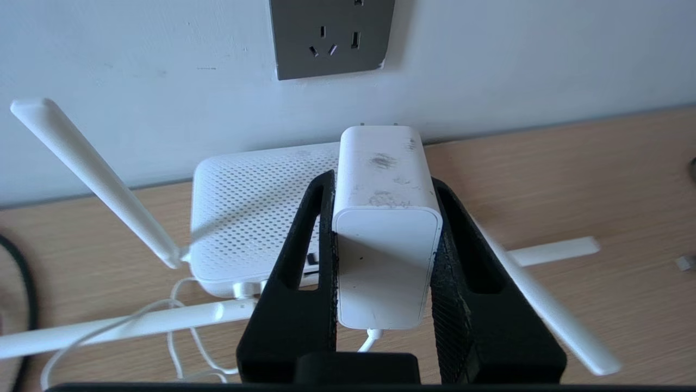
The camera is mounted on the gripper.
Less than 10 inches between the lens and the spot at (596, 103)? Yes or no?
no
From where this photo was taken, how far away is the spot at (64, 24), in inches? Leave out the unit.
8.3
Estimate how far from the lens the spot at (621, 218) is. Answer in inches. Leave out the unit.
13.5
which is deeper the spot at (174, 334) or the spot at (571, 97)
spot at (571, 97)
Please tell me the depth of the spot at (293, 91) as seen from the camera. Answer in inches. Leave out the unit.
11.5
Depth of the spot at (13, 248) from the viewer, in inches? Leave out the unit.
11.5
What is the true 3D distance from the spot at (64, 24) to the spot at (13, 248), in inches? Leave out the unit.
7.8
